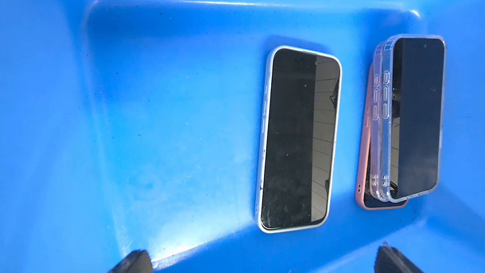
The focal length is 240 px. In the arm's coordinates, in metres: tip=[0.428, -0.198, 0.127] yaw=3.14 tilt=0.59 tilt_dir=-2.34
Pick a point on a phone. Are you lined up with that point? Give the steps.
Phone: at (302, 86)
Spot straight below the gripper: (198, 181)
Offset right in the image ≈ 0.093 m
Offset up in the image ≈ 0.072 m
Image right, in the arm's axes = (cos(yaw), sin(yaw)) = (cos(3.14), sin(3.14)) = (-1.000, 0.002)
Image up, in the arm's axes = (-sin(yaw), cos(yaw)) = (-0.002, -1.000)
Move = offset right · image right + offset up · image up = 0.093 · (-1.000, 0.002) + 0.072 · (-0.002, -1.000) = (-0.093, -0.072) m
Target = tip + move = (0.428, -0.198) + (-0.093, -0.072) = (0.335, -0.270) m
Length of the move = √((-0.093)² + (-0.072)²) = 0.118 m
Lined up (within 0.02 m)? 0.118 ≥ 0.02, so no
